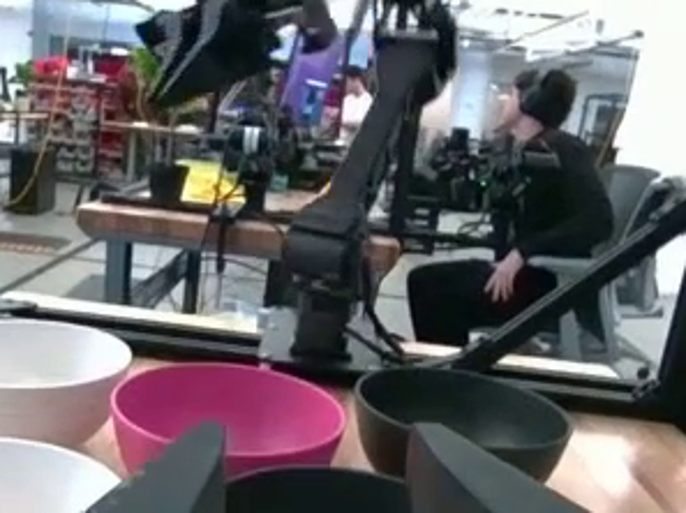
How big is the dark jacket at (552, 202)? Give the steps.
Physical span ≈ 30.3 cm
Edge pixels: (550, 130), (554, 255)
Apparent span = √((554 − 550)² + (255 − 130)²) = 125 px
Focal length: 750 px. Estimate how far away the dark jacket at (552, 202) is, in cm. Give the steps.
Distance from the camera = focal length × physical span / apparent span = 750 × 30.3 / 125 = 181.8 cm
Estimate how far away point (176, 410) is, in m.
0.554
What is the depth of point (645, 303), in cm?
280.0
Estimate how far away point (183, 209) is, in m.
1.795
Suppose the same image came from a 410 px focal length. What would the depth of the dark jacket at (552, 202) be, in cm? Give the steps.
Distance from the camera = focal length × physical span / apparent span = 410 × 30.3 / 125 = 99.4 cm
